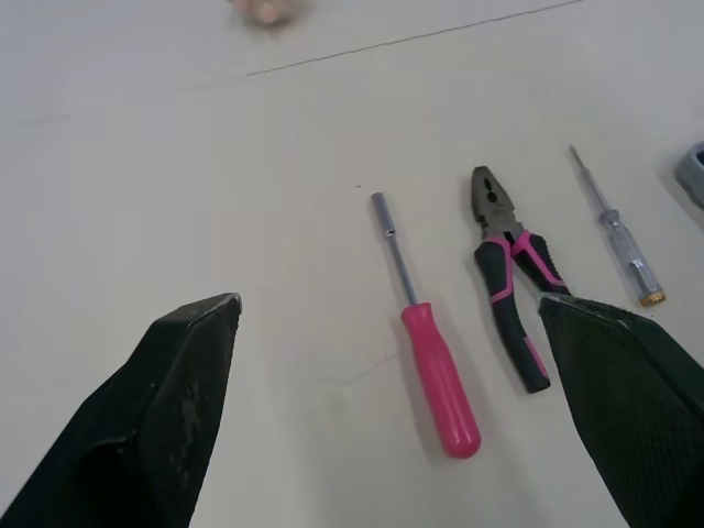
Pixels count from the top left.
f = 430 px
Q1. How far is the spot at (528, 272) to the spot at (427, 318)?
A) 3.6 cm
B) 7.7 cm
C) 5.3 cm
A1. B

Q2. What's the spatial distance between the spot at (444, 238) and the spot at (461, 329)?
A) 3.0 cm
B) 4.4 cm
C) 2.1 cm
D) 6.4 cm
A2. D

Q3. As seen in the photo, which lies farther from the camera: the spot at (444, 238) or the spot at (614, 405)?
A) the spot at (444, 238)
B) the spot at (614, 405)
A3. A

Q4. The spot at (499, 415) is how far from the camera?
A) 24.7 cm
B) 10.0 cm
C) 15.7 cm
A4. A

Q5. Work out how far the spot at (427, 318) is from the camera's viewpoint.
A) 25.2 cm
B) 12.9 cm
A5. A

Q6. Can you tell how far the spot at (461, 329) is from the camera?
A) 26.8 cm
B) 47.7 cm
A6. A

